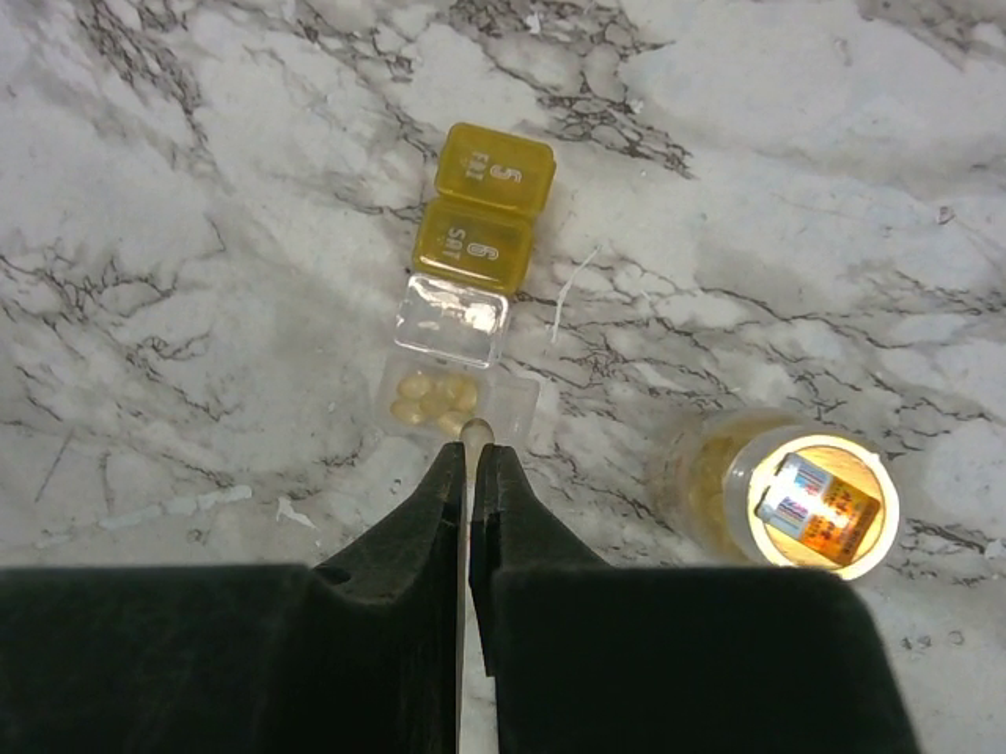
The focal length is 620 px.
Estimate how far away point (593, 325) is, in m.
0.25
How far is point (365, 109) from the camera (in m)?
0.25
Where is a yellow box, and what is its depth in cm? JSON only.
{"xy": [500, 172], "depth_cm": 22.5}
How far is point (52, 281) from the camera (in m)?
0.25
